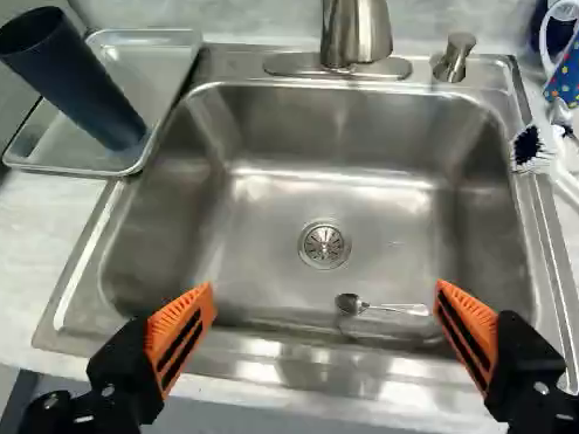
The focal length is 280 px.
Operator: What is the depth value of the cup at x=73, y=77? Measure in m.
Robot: 0.364 m.
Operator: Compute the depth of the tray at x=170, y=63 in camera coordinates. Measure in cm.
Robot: 55.5 cm.
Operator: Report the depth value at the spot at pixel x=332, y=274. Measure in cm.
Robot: 55.6 cm.
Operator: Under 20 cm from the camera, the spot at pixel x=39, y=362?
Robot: No.
